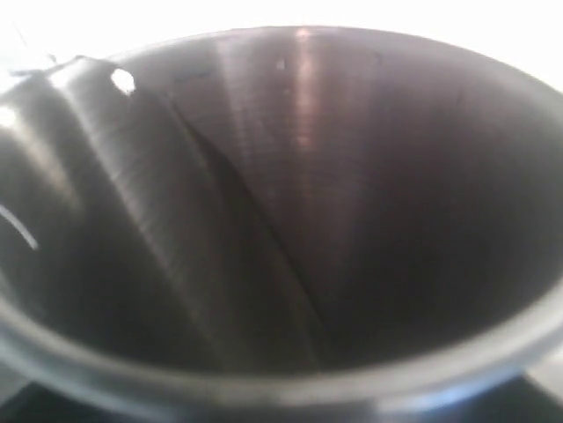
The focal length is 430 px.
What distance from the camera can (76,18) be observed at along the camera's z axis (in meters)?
0.362

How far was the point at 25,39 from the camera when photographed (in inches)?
12.01

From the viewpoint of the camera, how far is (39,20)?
0.323 meters

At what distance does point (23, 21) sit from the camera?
1.010ft
